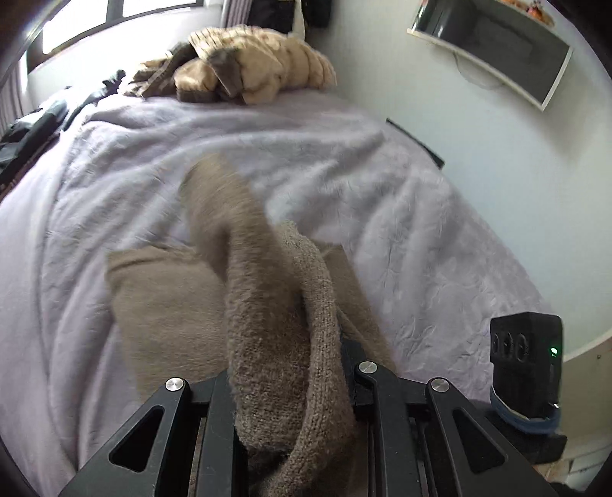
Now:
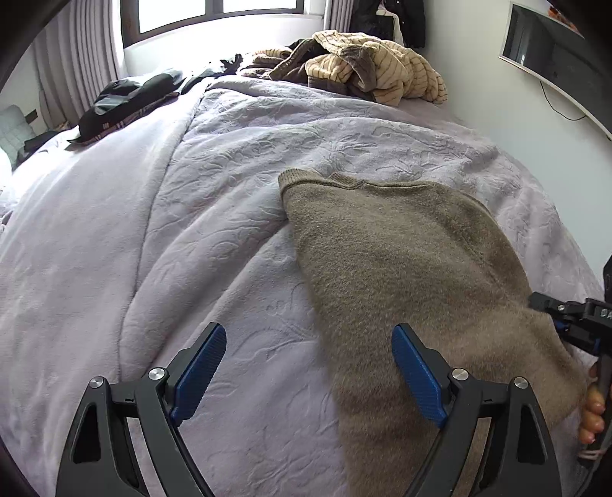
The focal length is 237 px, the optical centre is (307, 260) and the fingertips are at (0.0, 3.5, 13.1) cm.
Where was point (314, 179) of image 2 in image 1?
[126, 261]
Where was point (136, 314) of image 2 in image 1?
[55, 397]
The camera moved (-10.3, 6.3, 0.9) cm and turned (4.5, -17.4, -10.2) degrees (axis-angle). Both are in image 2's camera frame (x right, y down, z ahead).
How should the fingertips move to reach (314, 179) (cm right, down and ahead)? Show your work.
In image 1: (126, 261)
Lens distortion: too large to triangulate
Depth ≈ 20.4 cm
Right of the camera ≈ 0.6 cm
Down from the camera ≈ -7.3 cm
Offset = (right, down, depth) - fingertips = (0.6, -7.3, 20.4) - (0.0, 3.5, 13.1) = (0.6, -10.8, 7.3) cm
Would closing now pinch that exact spot? no
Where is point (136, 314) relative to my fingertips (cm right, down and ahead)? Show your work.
In image 1: (55, 397)
Lens distortion: too large to triangulate
Depth ≈ 15.7 cm
Right of the camera ≈ -14.4 cm
Down from the camera ≈ 4.5 cm
Offset = (right, down, depth) - fingertips = (-14.4, 4.5, 15.7) - (0.0, 3.5, 13.1) = (-14.4, 1.0, 2.6) cm
Would closing now pinch that exact spot? no
